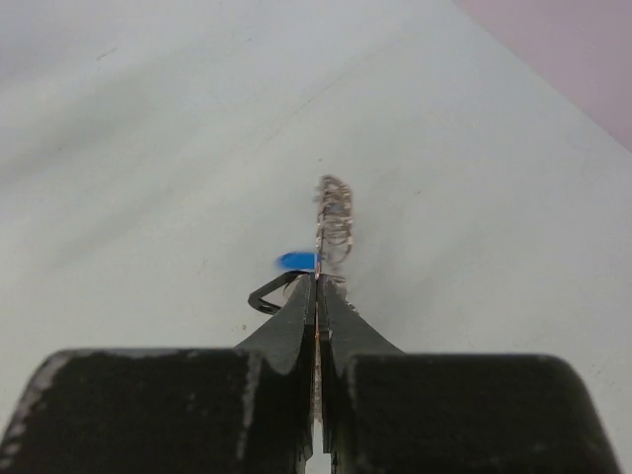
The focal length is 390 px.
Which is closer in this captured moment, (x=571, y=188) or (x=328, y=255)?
(x=328, y=255)

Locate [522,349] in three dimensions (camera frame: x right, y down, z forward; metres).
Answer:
(0.192, 0.104, 0.364)

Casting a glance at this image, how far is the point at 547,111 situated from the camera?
18.27 inches

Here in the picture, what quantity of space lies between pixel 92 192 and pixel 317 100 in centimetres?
25.3

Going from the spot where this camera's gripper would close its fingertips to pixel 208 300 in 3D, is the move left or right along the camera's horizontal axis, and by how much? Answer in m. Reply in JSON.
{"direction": "left", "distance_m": 0.100}

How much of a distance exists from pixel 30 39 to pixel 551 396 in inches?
22.52

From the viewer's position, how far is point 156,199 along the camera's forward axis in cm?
37.6

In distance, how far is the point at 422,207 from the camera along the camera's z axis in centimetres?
40.6

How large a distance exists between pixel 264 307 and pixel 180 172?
0.163m

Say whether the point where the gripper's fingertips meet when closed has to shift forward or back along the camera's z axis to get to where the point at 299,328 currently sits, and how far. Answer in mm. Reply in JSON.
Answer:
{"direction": "back", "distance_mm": 57}

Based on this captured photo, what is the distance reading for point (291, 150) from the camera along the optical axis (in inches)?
16.15

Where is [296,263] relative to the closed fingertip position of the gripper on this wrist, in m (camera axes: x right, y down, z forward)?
(-0.021, 0.005, 0.211)

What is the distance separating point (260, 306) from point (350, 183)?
0.518ft

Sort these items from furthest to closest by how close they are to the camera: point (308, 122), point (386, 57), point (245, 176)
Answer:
point (386, 57), point (308, 122), point (245, 176)

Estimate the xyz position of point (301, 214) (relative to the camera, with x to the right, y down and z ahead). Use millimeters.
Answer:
(-19, -25, 388)

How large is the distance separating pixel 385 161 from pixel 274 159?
0.394ft

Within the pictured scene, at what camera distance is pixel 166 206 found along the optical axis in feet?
1.228

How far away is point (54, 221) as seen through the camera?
35.8 centimetres

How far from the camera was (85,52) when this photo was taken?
42.6cm

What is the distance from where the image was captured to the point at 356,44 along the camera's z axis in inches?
18.56

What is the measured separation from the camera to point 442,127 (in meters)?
0.442

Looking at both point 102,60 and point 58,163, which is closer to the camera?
point 58,163

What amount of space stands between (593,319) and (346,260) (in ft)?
0.836

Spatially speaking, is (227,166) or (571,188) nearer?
(227,166)

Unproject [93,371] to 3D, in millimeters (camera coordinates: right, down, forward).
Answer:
(-20, 12, 34)

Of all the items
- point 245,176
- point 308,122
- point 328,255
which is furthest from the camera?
point 308,122

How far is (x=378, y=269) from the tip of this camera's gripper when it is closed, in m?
0.236
